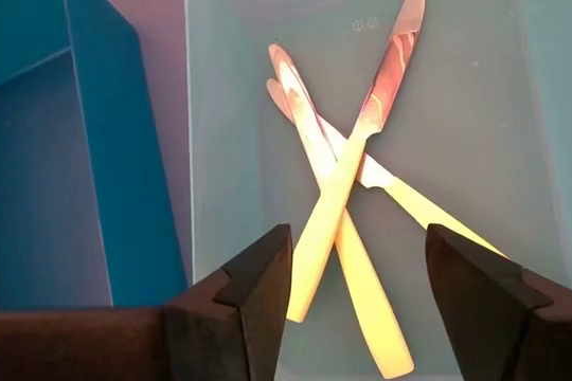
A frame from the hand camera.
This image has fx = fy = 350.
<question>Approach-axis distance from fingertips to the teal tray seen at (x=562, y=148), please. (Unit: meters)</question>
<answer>0.088 m</answer>
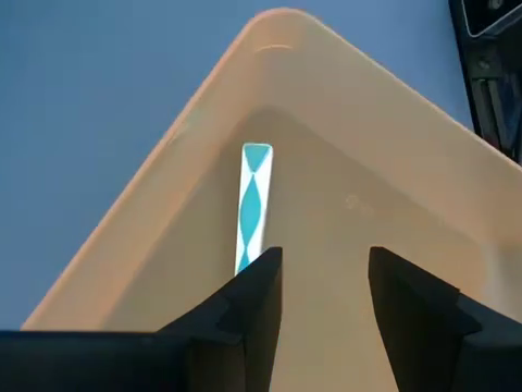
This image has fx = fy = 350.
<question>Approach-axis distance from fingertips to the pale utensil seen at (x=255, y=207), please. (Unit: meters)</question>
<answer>0.060 m</answer>
